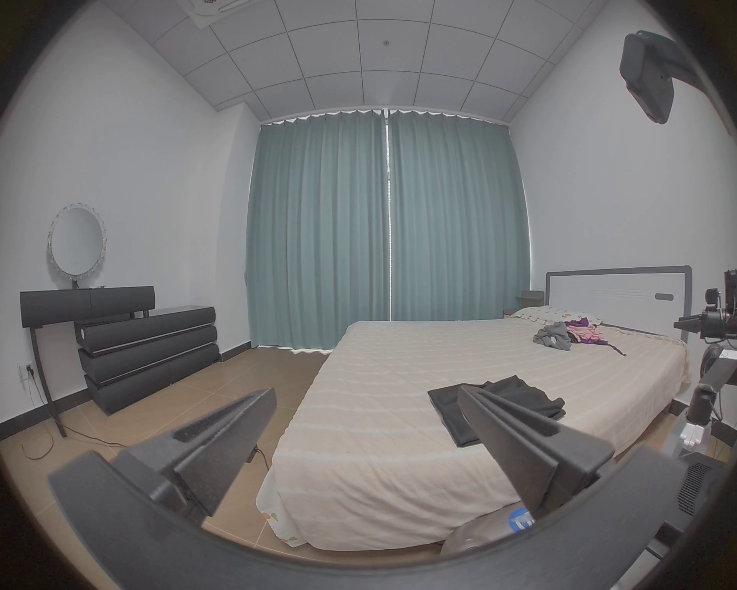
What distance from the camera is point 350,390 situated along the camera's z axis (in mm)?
541

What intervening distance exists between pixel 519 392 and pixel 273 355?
6.907ft

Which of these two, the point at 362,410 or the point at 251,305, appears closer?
the point at 362,410

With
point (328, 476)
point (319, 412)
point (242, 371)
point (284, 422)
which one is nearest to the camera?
point (328, 476)

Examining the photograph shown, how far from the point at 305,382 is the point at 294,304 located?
944 millimetres

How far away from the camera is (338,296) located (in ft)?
6.69

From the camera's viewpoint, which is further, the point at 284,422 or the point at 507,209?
the point at 507,209

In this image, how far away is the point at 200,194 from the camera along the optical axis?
1566 mm

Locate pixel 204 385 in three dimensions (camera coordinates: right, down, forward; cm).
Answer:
(-121.6, 66.8, 114.7)

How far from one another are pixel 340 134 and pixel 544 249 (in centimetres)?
264.5

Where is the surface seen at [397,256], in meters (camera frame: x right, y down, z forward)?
(0.296, -0.390, 1.986)

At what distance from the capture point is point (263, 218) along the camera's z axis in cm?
204.0

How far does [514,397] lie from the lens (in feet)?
1.39

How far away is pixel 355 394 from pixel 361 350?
0.41 metres

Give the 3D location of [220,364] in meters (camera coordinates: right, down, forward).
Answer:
(-1.392, 0.652, 1.566)

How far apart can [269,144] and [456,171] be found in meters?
2.30

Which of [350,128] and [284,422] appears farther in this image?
[350,128]

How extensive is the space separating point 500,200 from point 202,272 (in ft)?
10.77

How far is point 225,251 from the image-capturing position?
68.46 inches

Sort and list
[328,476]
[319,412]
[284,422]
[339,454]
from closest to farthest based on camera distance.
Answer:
1. [328,476]
2. [339,454]
3. [319,412]
4. [284,422]

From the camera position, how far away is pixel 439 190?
1.93 meters

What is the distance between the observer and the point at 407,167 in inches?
75.95

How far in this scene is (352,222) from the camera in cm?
198.8
